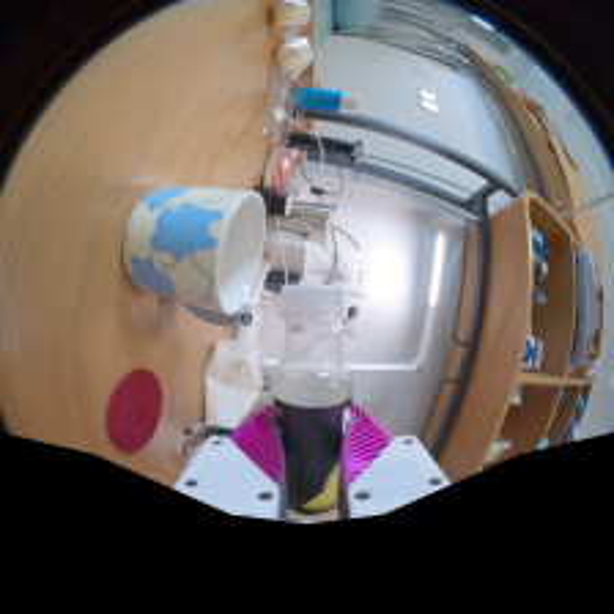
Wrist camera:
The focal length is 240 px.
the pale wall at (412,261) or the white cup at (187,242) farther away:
the pale wall
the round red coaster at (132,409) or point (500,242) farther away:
point (500,242)
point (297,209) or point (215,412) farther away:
point (297,209)
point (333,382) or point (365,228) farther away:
point (365,228)
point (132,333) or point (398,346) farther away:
point (398,346)
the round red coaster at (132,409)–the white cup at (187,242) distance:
16.0 cm
